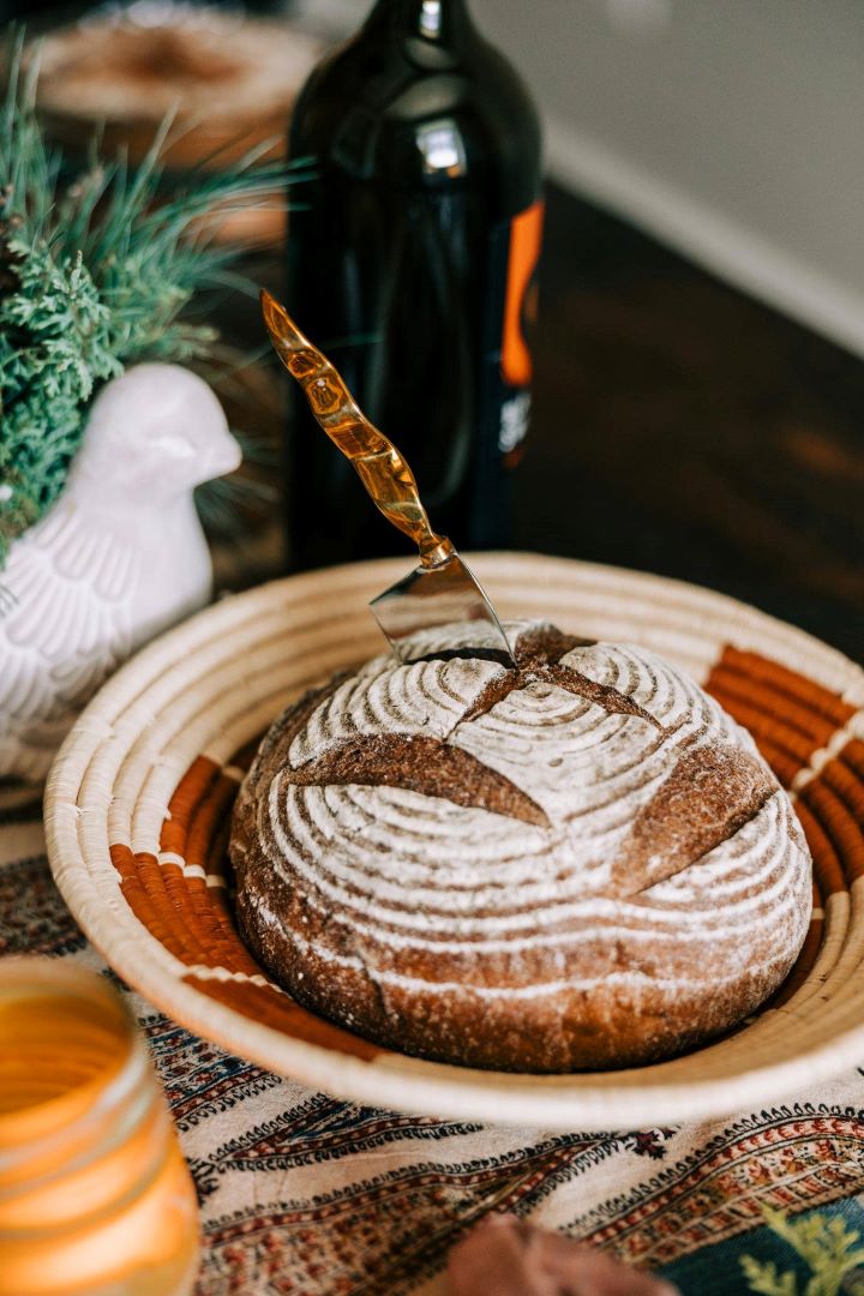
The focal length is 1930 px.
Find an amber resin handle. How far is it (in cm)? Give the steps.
Position in the image: (354, 435)
Edge pixels: (261, 294), (444, 562)
Size in pixels = sqrt((444 - 261)^2 + (562 - 294)^2) = 325 px
Real size: about 9.5 cm
Distance from the camera = focal length * real size / size in pixels = 1930 * 9.5 / 325 = 56.4 cm
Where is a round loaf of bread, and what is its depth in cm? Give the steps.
Position in the image: (519, 856)
Edge pixels: (234, 828), (810, 883)
Size in pixels = sqrt((810 - 234)^2 + (883 - 828)^2) = 579 px
Real size: about 15.5 cm
Distance from the camera = focal length * real size / size in pixels = 1930 * 15.5 / 579 = 51.7 cm
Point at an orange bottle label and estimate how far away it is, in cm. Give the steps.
Position in the image: (521, 294)
Edge pixels: (514, 387), (533, 204)
Size in pixels = sqrt((533 - 514)^2 + (387 - 204)^2) = 184 px
Real size: about 6.4 cm
Distance from the camera = focal length * real size / size in pixels = 1930 * 6.4 / 184 = 67.1 cm
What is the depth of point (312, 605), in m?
0.65
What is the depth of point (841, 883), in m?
0.57
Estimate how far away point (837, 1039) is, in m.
0.48
